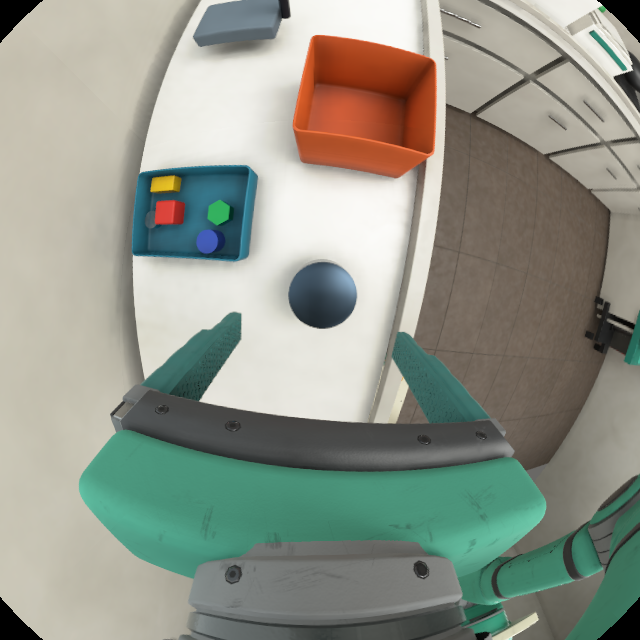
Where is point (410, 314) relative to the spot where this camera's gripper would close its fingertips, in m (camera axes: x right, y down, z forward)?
(0.144, -0.022, 0.179)

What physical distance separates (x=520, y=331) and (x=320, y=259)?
1.781m

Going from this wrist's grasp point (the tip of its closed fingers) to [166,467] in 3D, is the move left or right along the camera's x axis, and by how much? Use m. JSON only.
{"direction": "left", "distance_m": 0.036}

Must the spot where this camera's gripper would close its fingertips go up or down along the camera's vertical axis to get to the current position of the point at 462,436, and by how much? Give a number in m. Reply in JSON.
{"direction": "down", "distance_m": 0.026}

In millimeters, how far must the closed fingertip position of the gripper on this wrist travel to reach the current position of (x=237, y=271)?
245

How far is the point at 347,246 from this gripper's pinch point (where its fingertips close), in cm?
22.1

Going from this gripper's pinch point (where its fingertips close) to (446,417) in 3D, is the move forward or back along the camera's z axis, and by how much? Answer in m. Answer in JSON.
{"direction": "back", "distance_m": 0.095}

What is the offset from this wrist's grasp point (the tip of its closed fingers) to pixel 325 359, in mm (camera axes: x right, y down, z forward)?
(10, 56, 234)

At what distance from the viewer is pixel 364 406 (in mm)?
476

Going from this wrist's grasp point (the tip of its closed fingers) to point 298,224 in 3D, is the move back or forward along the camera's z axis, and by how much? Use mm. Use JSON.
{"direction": "forward", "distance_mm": 164}

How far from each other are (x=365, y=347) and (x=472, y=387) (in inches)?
61.19

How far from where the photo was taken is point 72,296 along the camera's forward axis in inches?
10.63

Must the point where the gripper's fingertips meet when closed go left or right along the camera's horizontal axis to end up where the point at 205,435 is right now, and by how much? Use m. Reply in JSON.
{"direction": "left", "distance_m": 0.031}

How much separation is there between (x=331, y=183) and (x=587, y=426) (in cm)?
365.9

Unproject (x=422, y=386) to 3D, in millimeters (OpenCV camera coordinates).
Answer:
(64, 41, 147)

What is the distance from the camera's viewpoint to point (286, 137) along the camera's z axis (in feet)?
1.071

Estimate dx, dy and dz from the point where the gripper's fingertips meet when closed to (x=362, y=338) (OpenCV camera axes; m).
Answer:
(0.073, 0.019, 0.223)

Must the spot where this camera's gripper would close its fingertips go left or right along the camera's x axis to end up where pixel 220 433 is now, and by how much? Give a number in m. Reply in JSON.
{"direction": "left", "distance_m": 0.027}

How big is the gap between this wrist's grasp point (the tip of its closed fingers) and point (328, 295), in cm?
12.8

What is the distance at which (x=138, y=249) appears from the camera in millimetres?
343
